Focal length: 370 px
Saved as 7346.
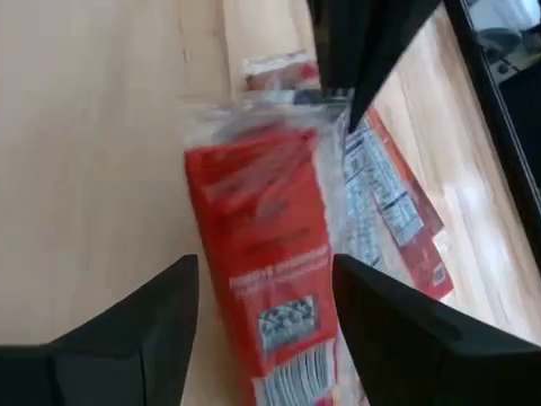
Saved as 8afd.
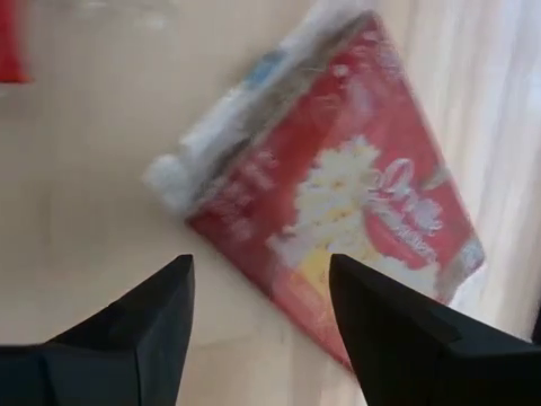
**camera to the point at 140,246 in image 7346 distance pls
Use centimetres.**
That's 16 centimeters.

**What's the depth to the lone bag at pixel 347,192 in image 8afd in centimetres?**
I'd estimate 15 centimeters.

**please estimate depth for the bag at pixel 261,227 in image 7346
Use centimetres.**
Estimated at 12 centimeters.

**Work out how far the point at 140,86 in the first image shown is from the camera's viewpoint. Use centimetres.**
About 19 centimeters.

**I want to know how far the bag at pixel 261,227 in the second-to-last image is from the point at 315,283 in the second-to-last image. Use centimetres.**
~3 centimeters

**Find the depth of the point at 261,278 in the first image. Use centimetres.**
12 centimeters from the camera.

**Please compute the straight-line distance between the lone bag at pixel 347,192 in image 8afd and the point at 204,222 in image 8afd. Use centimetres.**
About 6 centimeters.

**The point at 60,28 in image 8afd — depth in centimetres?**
Close to 10 centimeters.

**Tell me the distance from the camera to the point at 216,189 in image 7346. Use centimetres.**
Depth: 11 centimeters.

